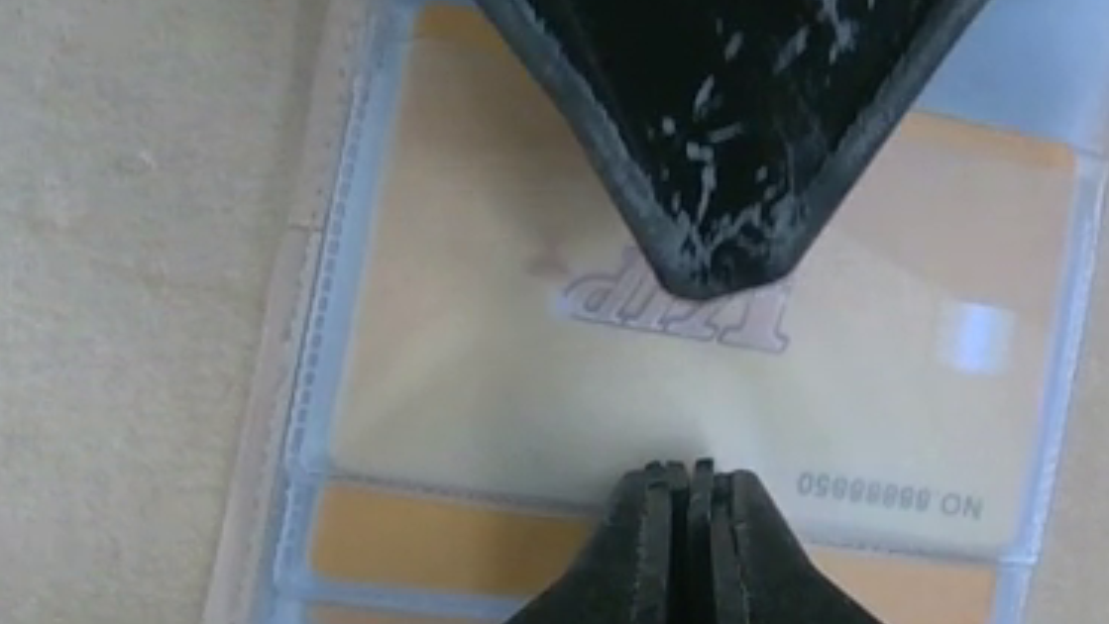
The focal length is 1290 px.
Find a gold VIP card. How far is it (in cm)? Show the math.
Position in the image: (515, 375)
Endpoints: (336, 229), (1064, 378)
Size in pixels = sqrt((1064 - 336)**2 + (378 - 229)**2) = 743 px
Physical size ~ 9.6 cm
Depth = focal length * physical size / size in pixels = 1290 * 9.6 / 743 = 16.7 cm
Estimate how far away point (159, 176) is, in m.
0.155
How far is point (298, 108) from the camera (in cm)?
15.8
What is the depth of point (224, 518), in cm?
16.1
